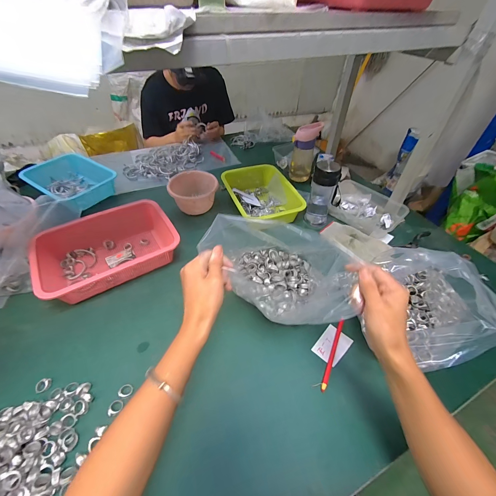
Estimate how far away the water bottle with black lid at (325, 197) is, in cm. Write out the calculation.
Endpoints: (330, 159), (313, 226)
Actual span ≈ 20.0 cm
Span in the image = √((330 − 313)² + (226 − 159)²) = 69 px
Focal length ≈ 250 px
Depth = focal length × actual span ÷ span in the image = 250 × 20.0 ÷ 69 = 72.5 cm
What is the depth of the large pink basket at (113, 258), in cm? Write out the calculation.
Endpoints: (30, 280), (175, 228)
Actual span ≈ 38.8 cm
Span in the image = √((175 − 30)² + (280 − 228)²) = 154 px
Depth = focal length × actual span ÷ span in the image = 250 × 38.8 ÷ 154 = 63.0 cm
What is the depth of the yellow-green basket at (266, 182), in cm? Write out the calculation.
Endpoints: (221, 175), (305, 208)
Actual span ≈ 28.7 cm
Span in the image = √((305 − 221)² + (208 − 175)²) = 90 px
Depth = focal length × actual span ÷ span in the image = 250 × 28.7 ÷ 90 = 79.7 cm
